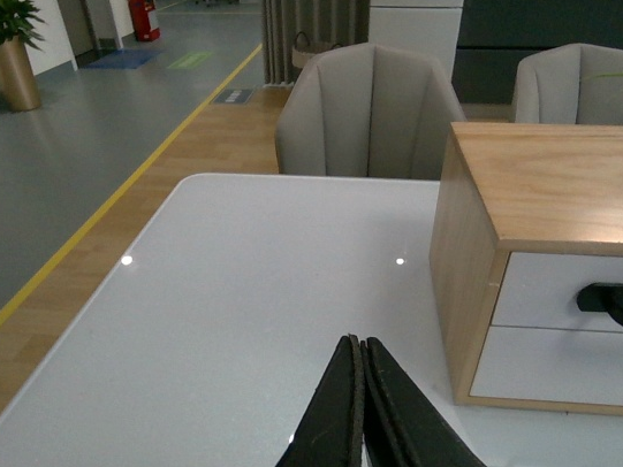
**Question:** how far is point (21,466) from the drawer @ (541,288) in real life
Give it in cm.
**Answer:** Roughly 50.2 cm in a straight line.

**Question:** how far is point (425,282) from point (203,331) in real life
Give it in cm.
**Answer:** Roughly 31.4 cm in a straight line.

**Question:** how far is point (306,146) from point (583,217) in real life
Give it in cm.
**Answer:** Roughly 76.3 cm in a straight line.

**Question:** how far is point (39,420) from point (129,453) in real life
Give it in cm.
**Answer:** Roughly 11.4 cm in a straight line.

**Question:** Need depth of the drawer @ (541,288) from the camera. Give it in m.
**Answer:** Estimated at 0.367 m.

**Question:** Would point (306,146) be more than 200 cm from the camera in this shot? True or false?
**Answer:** False.

